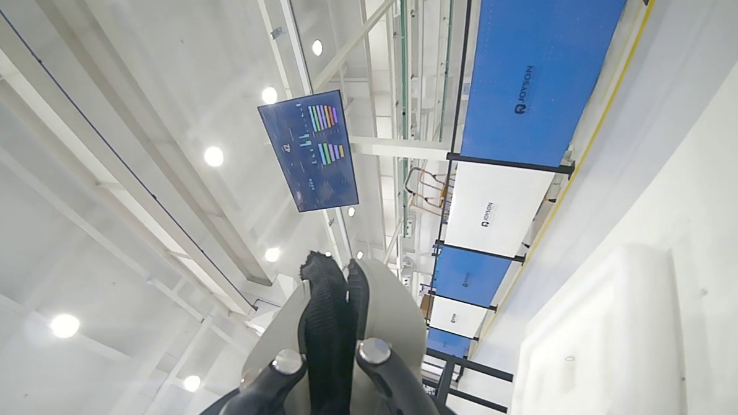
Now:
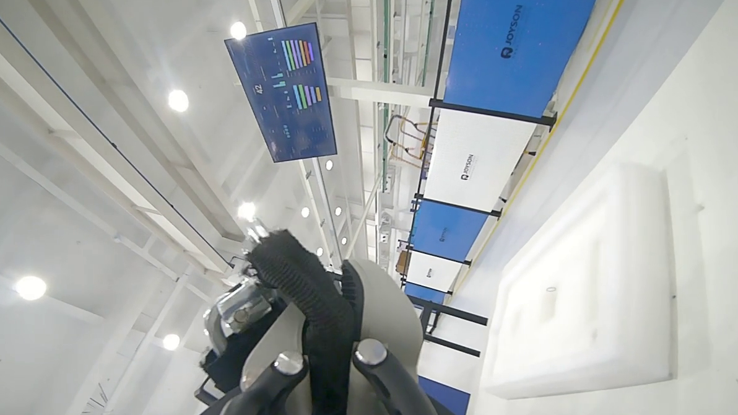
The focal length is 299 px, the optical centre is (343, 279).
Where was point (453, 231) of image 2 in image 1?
[476, 276]
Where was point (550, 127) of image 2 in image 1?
[568, 175]
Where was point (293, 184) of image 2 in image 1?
[316, 231]
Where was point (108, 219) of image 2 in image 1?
[142, 263]
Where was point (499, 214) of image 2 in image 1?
[523, 259]
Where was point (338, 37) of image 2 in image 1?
[360, 98]
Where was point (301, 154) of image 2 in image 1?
[325, 204]
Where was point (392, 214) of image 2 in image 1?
[414, 258]
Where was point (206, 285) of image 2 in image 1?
[229, 327]
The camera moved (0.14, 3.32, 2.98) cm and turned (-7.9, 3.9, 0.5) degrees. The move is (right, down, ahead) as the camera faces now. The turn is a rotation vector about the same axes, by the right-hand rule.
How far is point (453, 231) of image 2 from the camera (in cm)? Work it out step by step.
Match in image 1: (476, 276)
Lens distortion: small
Corrected for the turn = (476, 276) rotated by (7.9, -3.9, -0.5) degrees = (453, 234)
Disparity in y = 234 - 231 = 3 px, too small to triangulate
Depth ≈ 413.2 cm
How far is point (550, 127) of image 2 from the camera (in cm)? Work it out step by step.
Match in image 1: (568, 175)
Lens distortion: too large to triangulate
Depth ≈ 258.8 cm
